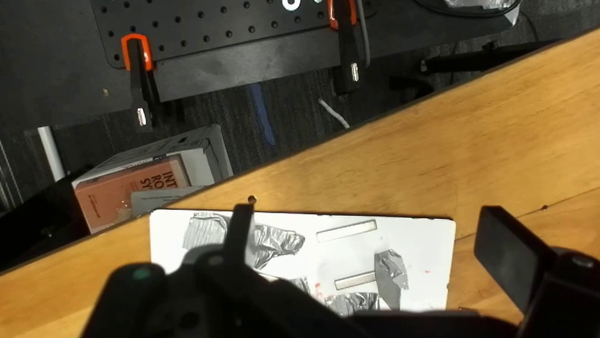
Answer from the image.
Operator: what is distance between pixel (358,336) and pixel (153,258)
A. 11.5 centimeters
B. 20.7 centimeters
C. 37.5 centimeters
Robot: C
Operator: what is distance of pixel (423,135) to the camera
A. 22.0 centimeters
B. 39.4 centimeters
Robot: B
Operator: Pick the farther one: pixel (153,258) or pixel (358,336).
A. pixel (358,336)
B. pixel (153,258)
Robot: B
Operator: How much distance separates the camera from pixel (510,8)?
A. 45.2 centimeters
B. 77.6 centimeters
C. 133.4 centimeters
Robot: A
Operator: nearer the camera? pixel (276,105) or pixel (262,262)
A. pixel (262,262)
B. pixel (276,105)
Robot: A
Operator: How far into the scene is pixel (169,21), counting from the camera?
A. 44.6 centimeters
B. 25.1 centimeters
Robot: A
